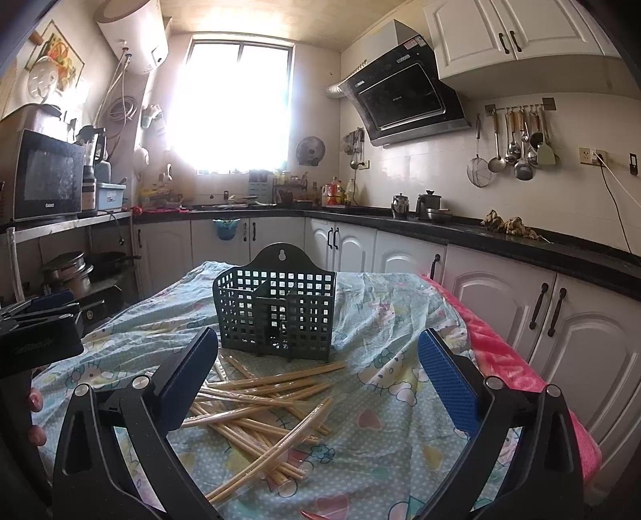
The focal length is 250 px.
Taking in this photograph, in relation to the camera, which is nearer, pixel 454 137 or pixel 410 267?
pixel 410 267

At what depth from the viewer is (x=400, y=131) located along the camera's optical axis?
143.3 cm

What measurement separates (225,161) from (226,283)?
201.2 cm

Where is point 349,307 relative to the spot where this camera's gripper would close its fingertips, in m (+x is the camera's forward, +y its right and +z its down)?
(0.410, 0.067, 0.064)

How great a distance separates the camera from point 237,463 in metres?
0.163

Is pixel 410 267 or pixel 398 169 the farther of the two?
pixel 398 169

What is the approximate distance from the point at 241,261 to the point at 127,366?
1.437 m

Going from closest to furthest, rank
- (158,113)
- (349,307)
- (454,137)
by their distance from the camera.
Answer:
(349,307)
(454,137)
(158,113)

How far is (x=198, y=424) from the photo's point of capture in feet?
0.622

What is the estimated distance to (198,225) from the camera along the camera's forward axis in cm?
148.9

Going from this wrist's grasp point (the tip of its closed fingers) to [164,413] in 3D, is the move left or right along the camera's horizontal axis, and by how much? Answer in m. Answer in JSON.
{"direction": "left", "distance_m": 0.050}

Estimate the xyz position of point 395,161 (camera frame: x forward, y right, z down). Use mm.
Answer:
(1648, 569, -753)

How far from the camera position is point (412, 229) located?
850 millimetres

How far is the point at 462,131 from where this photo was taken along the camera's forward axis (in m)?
1.084

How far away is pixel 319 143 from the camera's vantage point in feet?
7.283

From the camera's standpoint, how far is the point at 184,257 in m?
1.491

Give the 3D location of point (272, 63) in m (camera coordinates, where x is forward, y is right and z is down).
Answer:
(1.957, -0.491, -2.143)

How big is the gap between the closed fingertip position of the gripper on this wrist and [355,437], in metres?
0.168

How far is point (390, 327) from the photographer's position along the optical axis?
17.84 inches

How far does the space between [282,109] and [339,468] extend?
2616mm

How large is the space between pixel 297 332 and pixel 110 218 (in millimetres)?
1229

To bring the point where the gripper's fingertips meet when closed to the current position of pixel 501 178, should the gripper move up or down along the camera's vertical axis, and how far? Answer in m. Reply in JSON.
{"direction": "up", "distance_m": 0.459}

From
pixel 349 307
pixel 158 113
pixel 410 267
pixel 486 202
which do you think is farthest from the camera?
pixel 158 113

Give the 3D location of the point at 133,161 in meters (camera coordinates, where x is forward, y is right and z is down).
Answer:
(1.381, -1.432, -0.785)

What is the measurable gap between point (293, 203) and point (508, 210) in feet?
5.341

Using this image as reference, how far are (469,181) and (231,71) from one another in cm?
236.8

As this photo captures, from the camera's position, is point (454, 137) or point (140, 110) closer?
point (454, 137)
